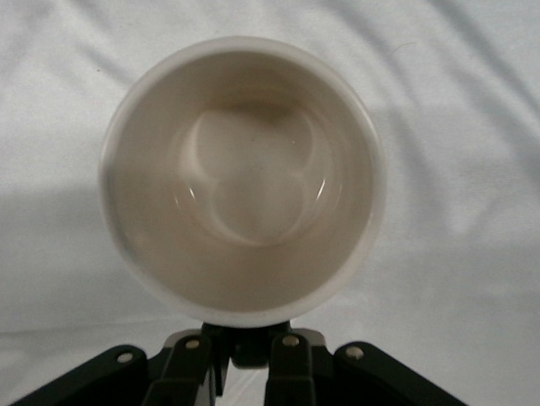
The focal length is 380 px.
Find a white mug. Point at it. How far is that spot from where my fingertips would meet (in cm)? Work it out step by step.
Where the fingertips would meet: at (250, 310), depth ~ 16.4 cm
White mug: at (244, 170), depth ~ 19.9 cm
Ahead = object depth - fingertip depth = 19.9 - 16.4 = 3.5 cm
Right of the fingertips ~ -0.5 cm
Down from the fingertips ~ -6.1 cm
Total distance = sqrt(ahead**2 + right**2 + down**2) = sqrt(3.5**2 + (-0.5)**2 + (-6.1)**2) = 7.1 cm
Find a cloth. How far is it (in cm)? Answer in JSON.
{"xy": [456, 33], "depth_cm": 25.6}
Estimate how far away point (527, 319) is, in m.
0.27
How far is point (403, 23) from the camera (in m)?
0.26
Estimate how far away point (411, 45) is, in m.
0.26
